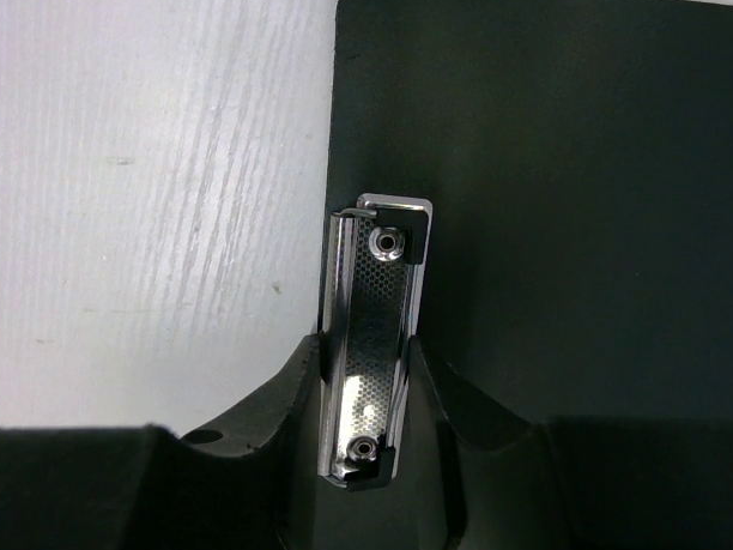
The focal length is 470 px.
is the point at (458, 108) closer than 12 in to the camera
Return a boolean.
True

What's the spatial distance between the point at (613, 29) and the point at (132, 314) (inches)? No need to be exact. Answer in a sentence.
My estimate is 6 in.

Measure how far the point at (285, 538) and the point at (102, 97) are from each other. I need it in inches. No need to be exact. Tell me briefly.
approx 5 in

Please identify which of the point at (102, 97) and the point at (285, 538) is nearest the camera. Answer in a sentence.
The point at (285, 538) is nearer.

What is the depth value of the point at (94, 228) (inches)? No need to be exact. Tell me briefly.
Close to 5 in.

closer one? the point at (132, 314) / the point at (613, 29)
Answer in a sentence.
The point at (613, 29) is nearer.

